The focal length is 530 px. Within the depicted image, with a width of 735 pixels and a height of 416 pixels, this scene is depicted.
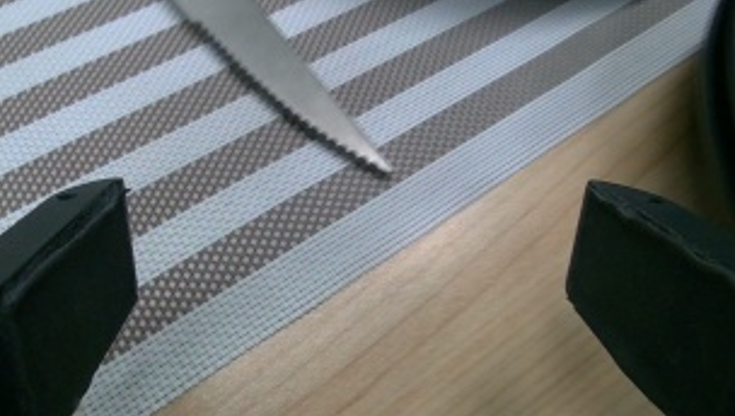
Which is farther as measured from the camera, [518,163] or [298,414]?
[518,163]

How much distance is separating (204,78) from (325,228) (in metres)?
0.057

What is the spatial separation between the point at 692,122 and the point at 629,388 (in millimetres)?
83

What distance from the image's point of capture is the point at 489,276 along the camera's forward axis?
128mm

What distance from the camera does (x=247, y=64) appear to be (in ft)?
0.470

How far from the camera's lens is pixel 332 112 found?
14.0 cm

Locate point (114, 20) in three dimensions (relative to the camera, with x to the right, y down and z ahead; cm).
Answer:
(-7.5, -5.6, 14.9)

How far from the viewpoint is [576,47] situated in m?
0.167

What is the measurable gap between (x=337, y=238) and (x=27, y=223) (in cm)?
7.0

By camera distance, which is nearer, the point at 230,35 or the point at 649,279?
the point at 649,279

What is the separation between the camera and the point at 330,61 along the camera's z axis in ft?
0.498

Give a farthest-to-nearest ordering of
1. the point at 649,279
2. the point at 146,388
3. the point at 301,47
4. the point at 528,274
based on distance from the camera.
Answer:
the point at 301,47
the point at 528,274
the point at 146,388
the point at 649,279

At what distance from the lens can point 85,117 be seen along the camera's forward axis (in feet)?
0.435

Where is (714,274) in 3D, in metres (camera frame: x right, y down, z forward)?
(0.043, 0.008, 0.069)

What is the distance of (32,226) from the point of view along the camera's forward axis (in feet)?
0.229

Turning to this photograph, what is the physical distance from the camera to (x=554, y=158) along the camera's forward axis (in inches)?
5.78

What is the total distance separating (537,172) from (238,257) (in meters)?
0.081

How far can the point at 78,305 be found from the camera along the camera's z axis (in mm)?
71

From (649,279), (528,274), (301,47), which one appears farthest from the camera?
(301,47)

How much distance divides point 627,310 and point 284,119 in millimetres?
93

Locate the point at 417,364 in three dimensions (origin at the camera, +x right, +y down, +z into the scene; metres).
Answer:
(0.011, 0.034, 0.116)

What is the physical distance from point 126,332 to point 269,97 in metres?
0.071
